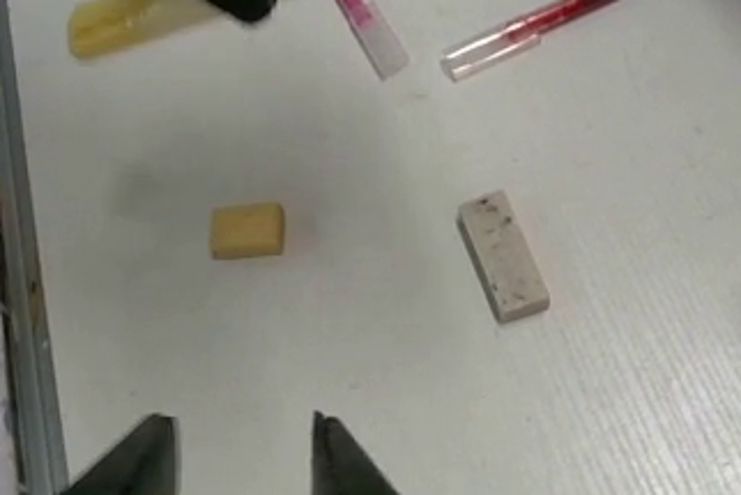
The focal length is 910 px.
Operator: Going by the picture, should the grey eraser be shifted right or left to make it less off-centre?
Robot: Left.
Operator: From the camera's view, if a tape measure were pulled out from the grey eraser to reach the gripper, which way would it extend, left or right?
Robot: Left.
